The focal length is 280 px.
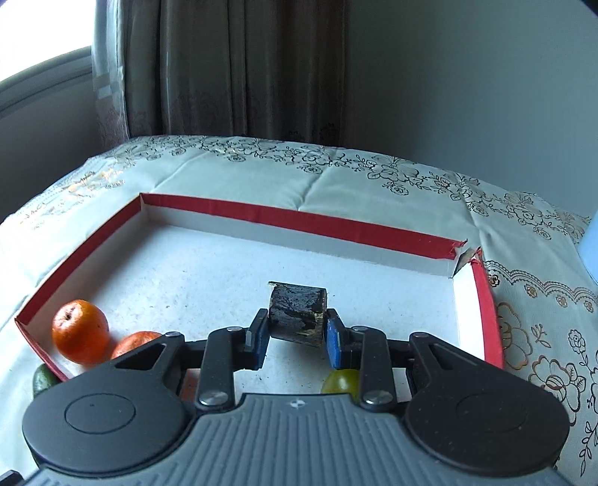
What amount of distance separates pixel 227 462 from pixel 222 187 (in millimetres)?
321

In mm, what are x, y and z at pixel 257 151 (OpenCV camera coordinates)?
(-62, -156, 427)

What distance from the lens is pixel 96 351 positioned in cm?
13.8

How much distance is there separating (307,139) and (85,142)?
32.46 inches

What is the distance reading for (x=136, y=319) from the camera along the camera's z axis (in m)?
0.177

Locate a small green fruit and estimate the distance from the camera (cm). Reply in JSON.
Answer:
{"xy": [341, 380], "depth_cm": 10.9}

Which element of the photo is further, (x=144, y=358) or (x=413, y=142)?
(x=413, y=142)

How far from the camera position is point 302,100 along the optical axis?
3.136 feet

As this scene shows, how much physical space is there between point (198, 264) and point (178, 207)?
7.1cm

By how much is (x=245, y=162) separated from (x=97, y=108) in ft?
1.821

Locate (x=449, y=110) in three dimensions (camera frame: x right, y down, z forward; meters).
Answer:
(0.529, -0.479, 0.778)

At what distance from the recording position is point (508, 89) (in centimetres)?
59.2

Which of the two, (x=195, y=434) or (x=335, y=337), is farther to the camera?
(x=335, y=337)

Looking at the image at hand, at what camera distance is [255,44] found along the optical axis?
64.8 centimetres

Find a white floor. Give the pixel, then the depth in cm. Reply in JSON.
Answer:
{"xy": [249, 268], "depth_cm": 22.1}

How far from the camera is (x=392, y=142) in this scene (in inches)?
39.12

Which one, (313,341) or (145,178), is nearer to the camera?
(313,341)

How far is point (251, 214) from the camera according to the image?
0.237m

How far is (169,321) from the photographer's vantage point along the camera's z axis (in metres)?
0.178
